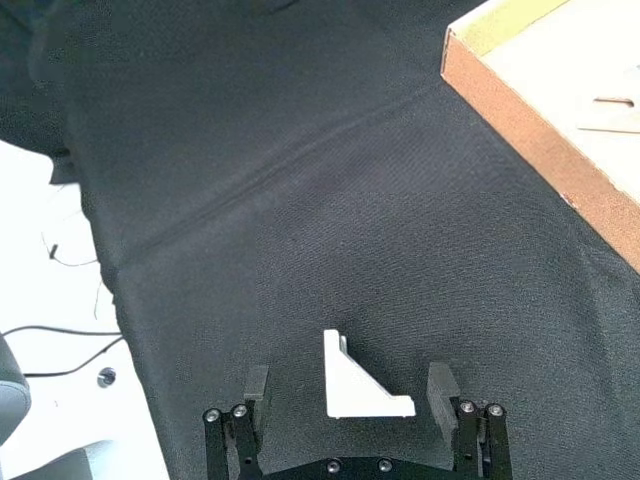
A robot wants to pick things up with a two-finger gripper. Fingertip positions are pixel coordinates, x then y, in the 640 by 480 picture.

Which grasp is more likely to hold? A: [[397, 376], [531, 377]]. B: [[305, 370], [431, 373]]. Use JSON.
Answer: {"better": "B", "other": "finger_hits_object"}

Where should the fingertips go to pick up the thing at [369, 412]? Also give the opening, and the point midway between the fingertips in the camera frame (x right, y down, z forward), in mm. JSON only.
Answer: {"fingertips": [[315, 334], [406, 435]], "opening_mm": 67, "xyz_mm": [20, 74, 204]}

